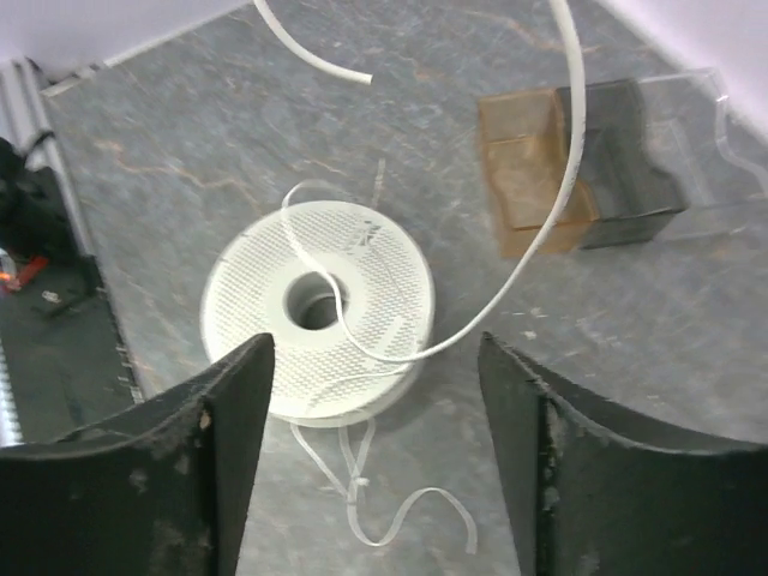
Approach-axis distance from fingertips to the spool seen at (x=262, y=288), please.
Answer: approx. 7.2 in
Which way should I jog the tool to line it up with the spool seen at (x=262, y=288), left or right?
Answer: left
